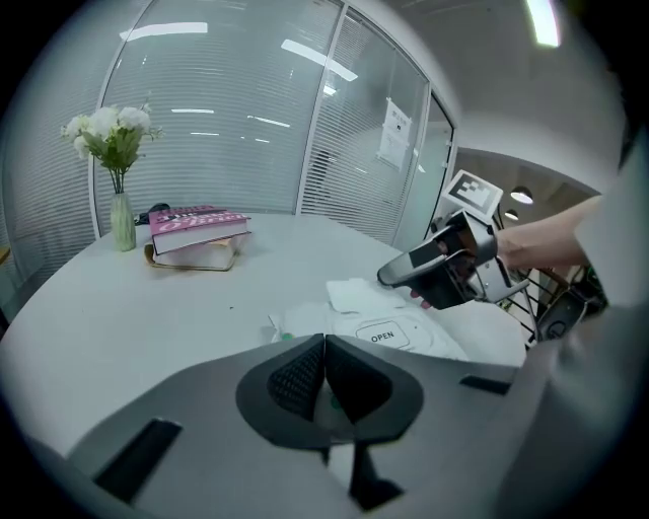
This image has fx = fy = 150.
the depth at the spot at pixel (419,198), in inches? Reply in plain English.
The spot at pixel (419,198) lies at roughly 60.6 inches from the camera.

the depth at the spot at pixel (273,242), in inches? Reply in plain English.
The spot at pixel (273,242) lies at roughly 15.4 inches from the camera.

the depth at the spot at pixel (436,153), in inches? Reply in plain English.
The spot at pixel (436,153) lies at roughly 54.8 inches from the camera.

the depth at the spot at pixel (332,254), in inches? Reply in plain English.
The spot at pixel (332,254) lies at roughly 15.1 inches from the camera.

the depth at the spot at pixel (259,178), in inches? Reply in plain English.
The spot at pixel (259,178) lies at roughly 26.3 inches from the camera.

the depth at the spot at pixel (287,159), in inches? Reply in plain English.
The spot at pixel (287,159) lies at roughly 27.1 inches from the camera.

